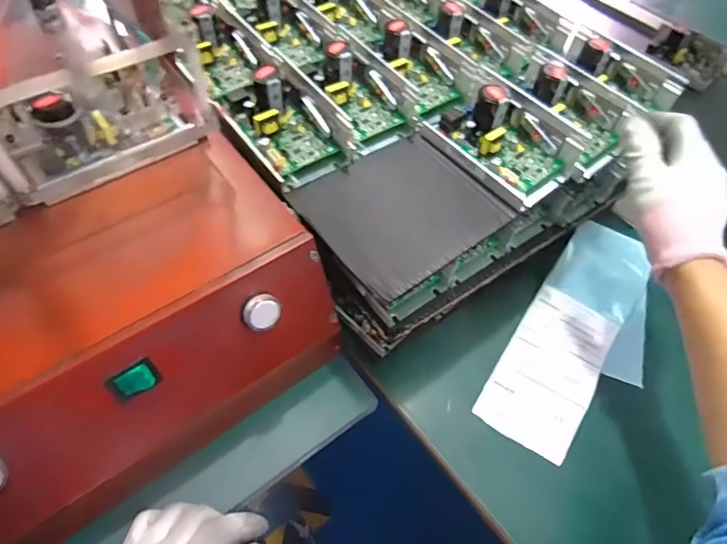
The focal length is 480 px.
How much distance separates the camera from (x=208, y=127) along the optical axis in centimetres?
39.0

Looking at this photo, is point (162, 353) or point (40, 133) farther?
point (40, 133)

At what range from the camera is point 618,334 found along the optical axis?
52.4 cm

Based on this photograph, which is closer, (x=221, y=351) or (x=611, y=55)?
(x=221, y=351)

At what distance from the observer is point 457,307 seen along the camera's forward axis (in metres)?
0.542

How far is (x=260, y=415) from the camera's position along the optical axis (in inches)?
17.72

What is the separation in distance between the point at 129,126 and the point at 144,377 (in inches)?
7.97

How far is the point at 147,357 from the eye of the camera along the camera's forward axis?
0.341m

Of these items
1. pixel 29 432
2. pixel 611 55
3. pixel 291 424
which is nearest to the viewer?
pixel 29 432

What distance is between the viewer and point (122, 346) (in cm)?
33.0

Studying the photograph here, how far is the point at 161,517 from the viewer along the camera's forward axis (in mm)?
371

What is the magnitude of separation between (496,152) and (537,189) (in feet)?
0.171

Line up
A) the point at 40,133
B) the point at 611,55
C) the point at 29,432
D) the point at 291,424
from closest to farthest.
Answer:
1. the point at 29,432
2. the point at 40,133
3. the point at 291,424
4. the point at 611,55

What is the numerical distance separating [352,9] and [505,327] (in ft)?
1.340

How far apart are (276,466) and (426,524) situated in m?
0.170

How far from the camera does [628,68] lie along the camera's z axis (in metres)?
0.504

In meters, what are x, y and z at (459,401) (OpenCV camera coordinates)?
(0.096, 0.130, 0.482)

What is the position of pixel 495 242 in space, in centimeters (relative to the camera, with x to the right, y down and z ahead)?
(13.2, -2.9, 47.8)

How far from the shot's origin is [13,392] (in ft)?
1.005

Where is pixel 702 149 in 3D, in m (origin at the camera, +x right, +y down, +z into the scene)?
(0.277, -0.100, 0.392)

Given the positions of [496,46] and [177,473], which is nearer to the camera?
[177,473]

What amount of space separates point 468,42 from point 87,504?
57.9 centimetres

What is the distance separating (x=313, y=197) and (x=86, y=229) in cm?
18.5
